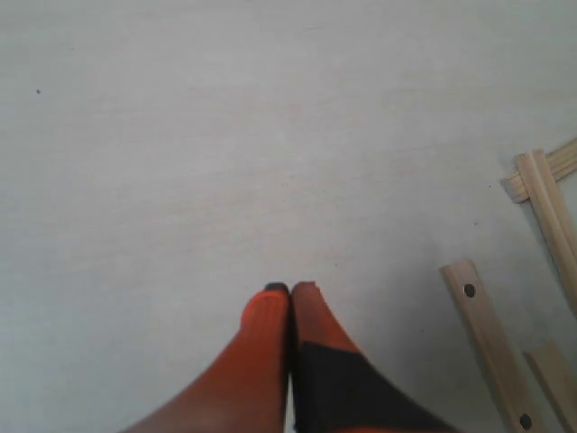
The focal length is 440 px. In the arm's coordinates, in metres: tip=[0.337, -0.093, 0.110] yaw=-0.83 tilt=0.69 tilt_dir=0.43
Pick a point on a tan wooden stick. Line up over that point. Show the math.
Tan wooden stick: at (562, 160)
Going straight down, the gripper lands at: (231, 323)
Offset right in the picture ~ 0.227 m
Offset up in the picture ~ 0.113 m
Picture right, in the arm's axes = (cos(yaw), sin(yaw)) = (cos(-0.83), sin(-0.83)) = (0.675, -0.738)
Picture up, in the arm's axes = (-sin(yaw), cos(yaw)) = (0.738, 0.675)
Move = offset right * picture right + offset up * picture up = 0.227 * (0.675, -0.738) + 0.113 * (0.738, 0.675) = (0.237, -0.091) m
Goal = tip + move = (0.337, -0.093) + (0.237, -0.091) = (0.574, -0.184) m
Length of the move = sqrt(0.237**2 + (-0.091)**2) = 0.254 m
Already lined up (within 0.02 m)? 0.254 >= 0.02, so no
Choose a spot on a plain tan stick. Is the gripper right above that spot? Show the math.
Plain tan stick: at (519, 414)
Going straight down, the gripper lands at: (231, 323)
Offset right in the picture ~ 0.163 m
Offset up in the picture ~ -0.047 m
Picture right, in the arm's axes = (cos(yaw), sin(yaw)) = (cos(-0.83), sin(-0.83)) = (0.675, -0.738)
Picture up, in the arm's axes = (-sin(yaw), cos(yaw)) = (0.738, 0.675)
Move = offset right * picture right + offset up * picture up = 0.163 * (0.675, -0.738) + (-0.047) * (0.738, 0.675) = (0.075, -0.152) m
Goal = tip + move = (0.337, -0.093) + (0.075, -0.152) = (0.412, -0.245) m
Length of the move = sqrt(0.075**2 + (-0.152)**2) = 0.169 m
Lined up (within 0.02 m)? 0.169 >= 0.02, so no
